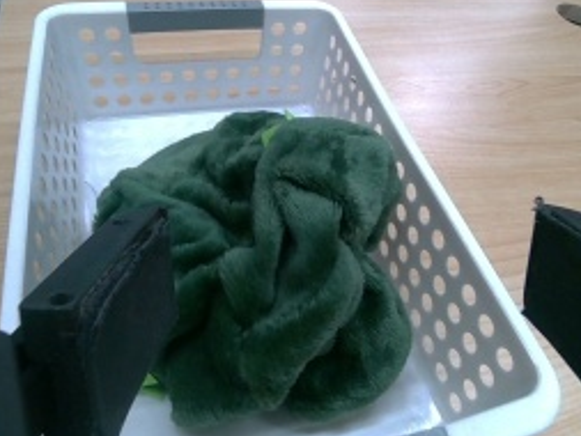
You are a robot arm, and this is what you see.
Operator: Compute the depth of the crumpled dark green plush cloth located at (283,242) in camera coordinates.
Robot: That's 7.6 inches.
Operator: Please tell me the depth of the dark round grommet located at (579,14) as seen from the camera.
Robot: Somewhere near 19.9 inches.
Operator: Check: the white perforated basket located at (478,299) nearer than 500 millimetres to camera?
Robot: Yes.
